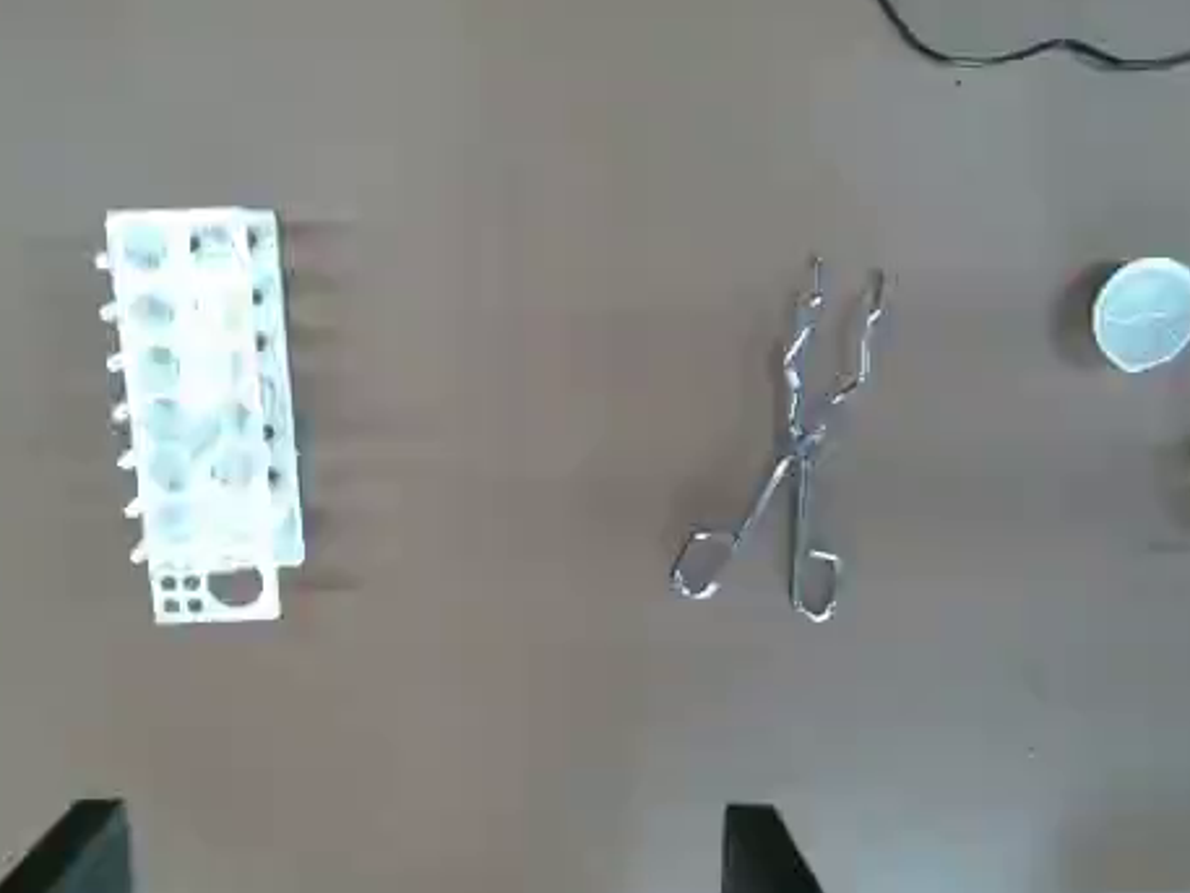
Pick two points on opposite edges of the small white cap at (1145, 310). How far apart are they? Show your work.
True size ≈ 6.8 cm
Endpoints: (1145, 259), (1145, 370)
Apparent size = 370 - 259 = 111 px
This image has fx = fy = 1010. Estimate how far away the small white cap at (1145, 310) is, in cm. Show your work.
Distance from the camera = focal length * true size / apparent size = 1010 * 6.8 / 111 = 61.9 cm
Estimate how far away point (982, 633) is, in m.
0.683
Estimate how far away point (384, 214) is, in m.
0.603
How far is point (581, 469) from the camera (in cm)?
64.7
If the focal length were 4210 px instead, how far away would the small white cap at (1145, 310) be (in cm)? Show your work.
Distance from the camera = focal length * true size / apparent size = 4210 * 6.8 / 111 = 257.9 cm
